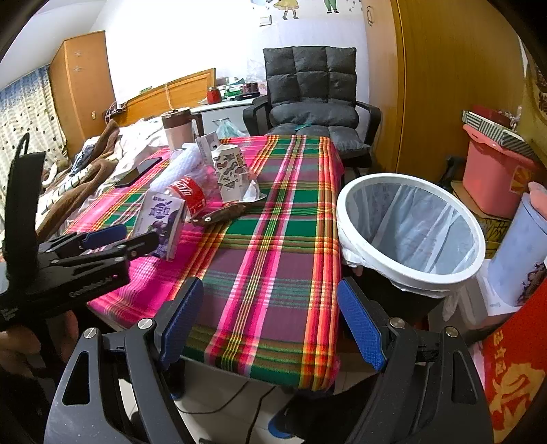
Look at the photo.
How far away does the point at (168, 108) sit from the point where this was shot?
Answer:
roughly 139.5 cm
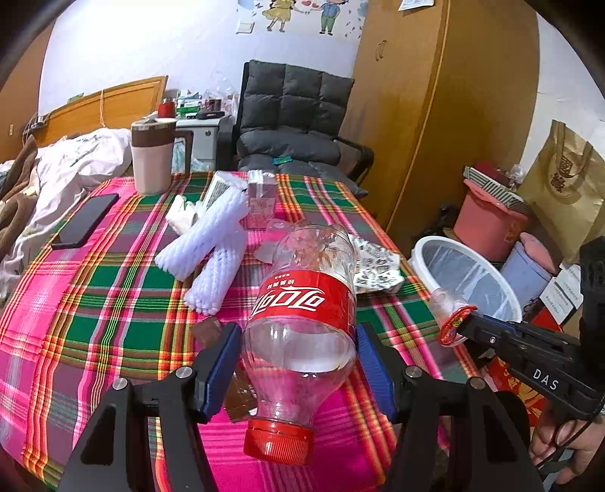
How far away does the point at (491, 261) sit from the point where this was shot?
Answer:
roughly 59.0 cm
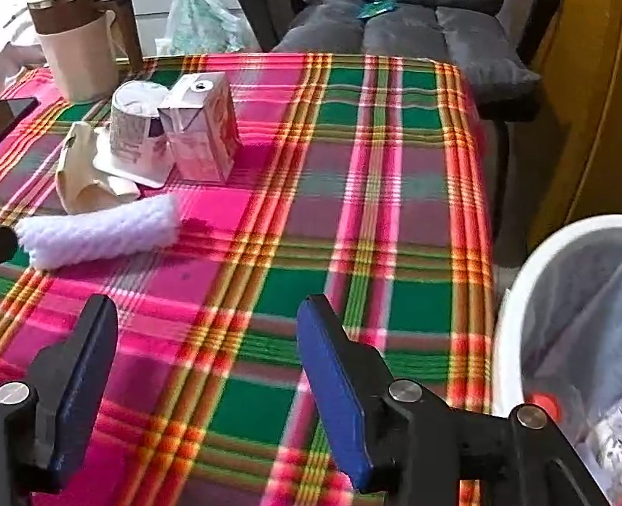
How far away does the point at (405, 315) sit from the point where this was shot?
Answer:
roughly 24.7 cm
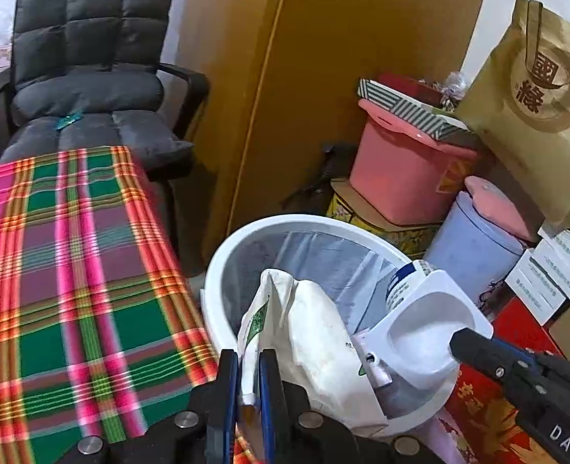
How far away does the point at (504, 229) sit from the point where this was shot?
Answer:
roughly 49.4 cm
